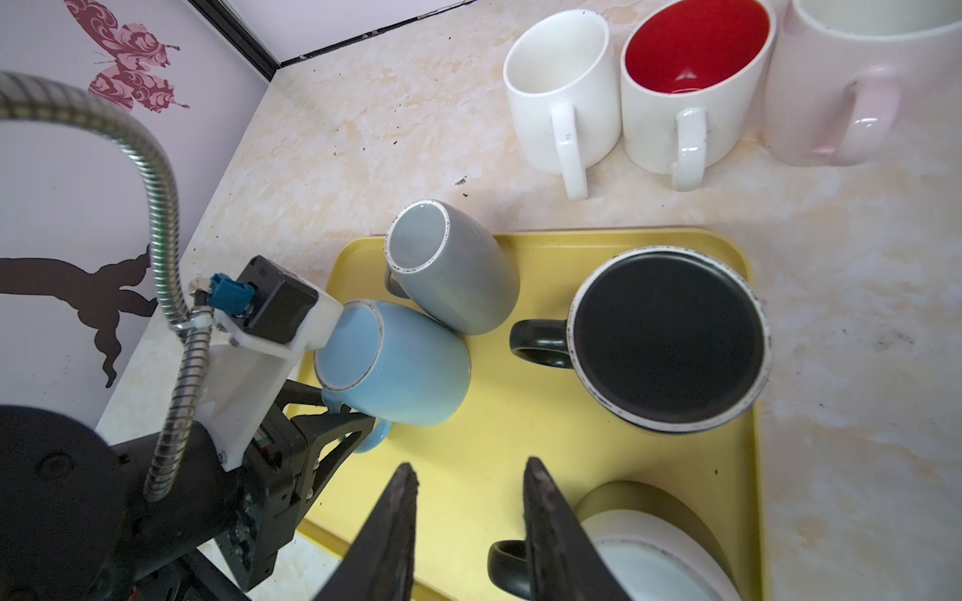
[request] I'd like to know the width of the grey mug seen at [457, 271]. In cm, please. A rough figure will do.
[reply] roughly 7 centimeters
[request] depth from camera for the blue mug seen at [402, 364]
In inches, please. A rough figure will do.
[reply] roughly 9 inches
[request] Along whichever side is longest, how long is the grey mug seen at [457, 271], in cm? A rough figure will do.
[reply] roughly 12 centimeters
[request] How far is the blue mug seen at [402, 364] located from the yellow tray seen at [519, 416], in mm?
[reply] roughly 103 millimeters
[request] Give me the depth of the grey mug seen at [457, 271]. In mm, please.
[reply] roughly 227 millimeters
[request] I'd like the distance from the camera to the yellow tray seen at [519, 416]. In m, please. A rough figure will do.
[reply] roughly 0.26 meters
